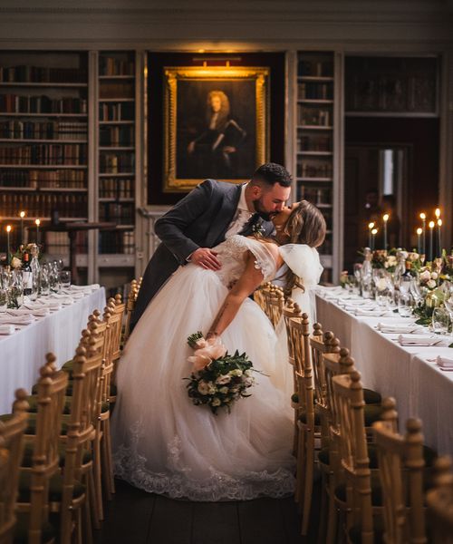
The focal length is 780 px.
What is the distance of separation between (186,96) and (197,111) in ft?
0.76

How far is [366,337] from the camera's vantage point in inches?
171

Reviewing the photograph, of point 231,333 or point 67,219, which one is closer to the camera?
point 231,333

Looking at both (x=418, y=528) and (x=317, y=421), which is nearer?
(x=418, y=528)

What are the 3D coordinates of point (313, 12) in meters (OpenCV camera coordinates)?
(1.08, -3.24, 9.77)

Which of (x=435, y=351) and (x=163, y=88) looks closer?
(x=435, y=351)

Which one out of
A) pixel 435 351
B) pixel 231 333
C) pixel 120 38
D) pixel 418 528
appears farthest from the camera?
pixel 120 38

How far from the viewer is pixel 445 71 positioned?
32.7ft

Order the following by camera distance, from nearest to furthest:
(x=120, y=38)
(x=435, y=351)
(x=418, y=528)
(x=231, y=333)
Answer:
(x=418, y=528), (x=435, y=351), (x=231, y=333), (x=120, y=38)

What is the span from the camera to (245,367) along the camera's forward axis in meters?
3.78

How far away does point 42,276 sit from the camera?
607cm

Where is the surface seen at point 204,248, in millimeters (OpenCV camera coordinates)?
(-116, -120, 4082)

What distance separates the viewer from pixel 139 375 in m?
3.86

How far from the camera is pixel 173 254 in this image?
174 inches

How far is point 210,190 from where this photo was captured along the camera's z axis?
441 cm

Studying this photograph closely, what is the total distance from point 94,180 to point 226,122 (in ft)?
6.01

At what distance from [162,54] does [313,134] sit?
2.17 m

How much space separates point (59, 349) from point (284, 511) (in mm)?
2079

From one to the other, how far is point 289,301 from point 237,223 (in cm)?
54

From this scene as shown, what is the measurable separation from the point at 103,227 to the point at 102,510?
5136 millimetres

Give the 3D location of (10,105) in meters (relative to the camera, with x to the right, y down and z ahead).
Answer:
(-2.73, -2.10, 9.91)

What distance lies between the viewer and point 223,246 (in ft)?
13.3

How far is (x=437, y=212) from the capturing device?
16.4 feet
